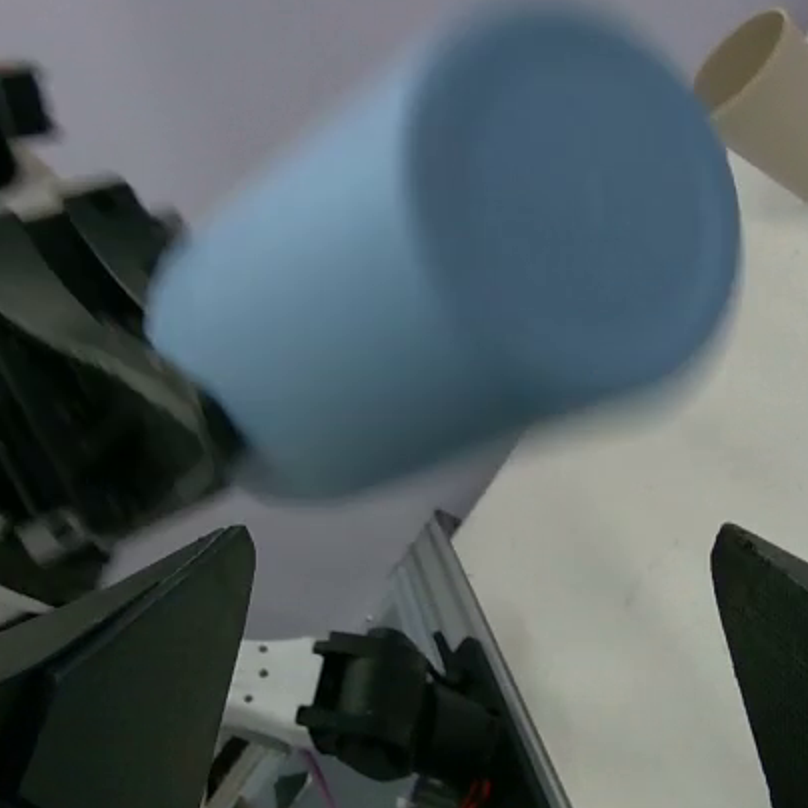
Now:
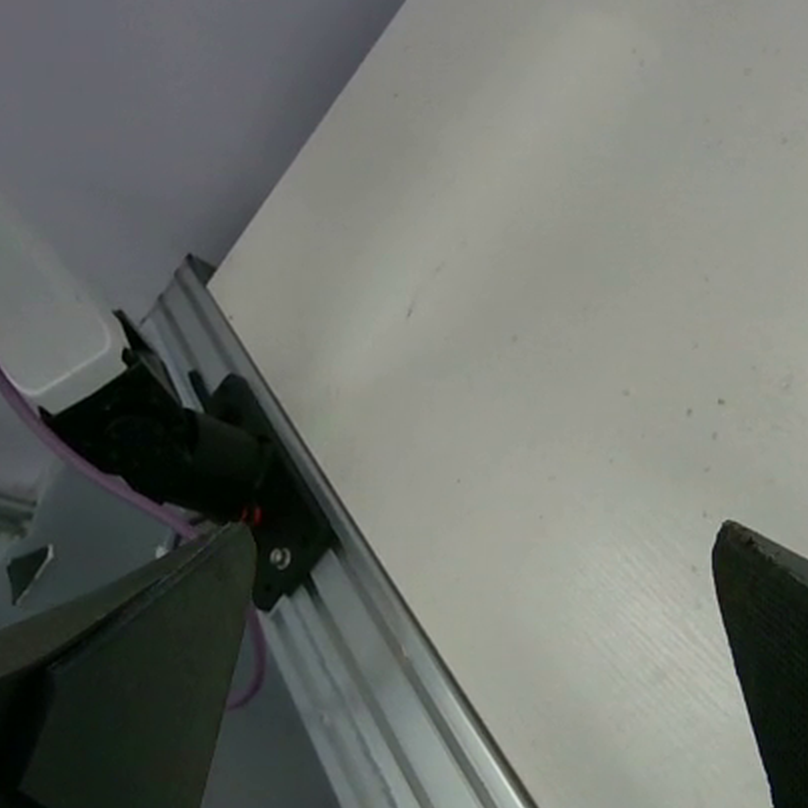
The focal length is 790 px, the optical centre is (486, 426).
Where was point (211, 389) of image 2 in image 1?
[451, 650]
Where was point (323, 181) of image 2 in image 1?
[552, 458]
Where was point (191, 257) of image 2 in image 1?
[438, 511]
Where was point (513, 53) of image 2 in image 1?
[721, 359]
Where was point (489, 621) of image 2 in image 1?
out of view
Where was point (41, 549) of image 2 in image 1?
[301, 773]
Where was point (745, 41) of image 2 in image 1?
out of view
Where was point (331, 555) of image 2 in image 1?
out of view
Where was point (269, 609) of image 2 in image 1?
out of view
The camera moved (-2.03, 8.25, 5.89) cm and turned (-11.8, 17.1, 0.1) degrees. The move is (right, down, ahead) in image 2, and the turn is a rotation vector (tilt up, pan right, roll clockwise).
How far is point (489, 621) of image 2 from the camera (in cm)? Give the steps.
Match in image 1: out of view, so can't triangulate
Depth ~ 39.5 cm
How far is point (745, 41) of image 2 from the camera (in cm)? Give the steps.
Match in image 1: out of view, so can't triangulate
Depth ~ 41.5 cm
